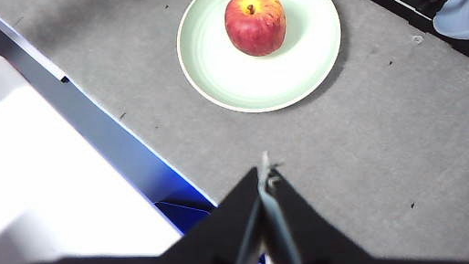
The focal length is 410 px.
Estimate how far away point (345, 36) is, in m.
0.513
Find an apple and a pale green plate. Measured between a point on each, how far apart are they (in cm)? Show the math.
Apple: at (254, 13), depth: about 45.5 cm
Pale green plate: at (240, 81), depth: about 49.8 cm
Offset in the image plane: about 7.6 cm
Depth offset = 49.8 - 45.5 = 4.3 cm
Distance = sqrt(offset in the image plane^2 + depth offset^2) = sqrt(7.6^2 + 4.3^2) = 8.7 cm
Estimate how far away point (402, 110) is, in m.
0.470
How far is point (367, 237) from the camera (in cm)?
42.6
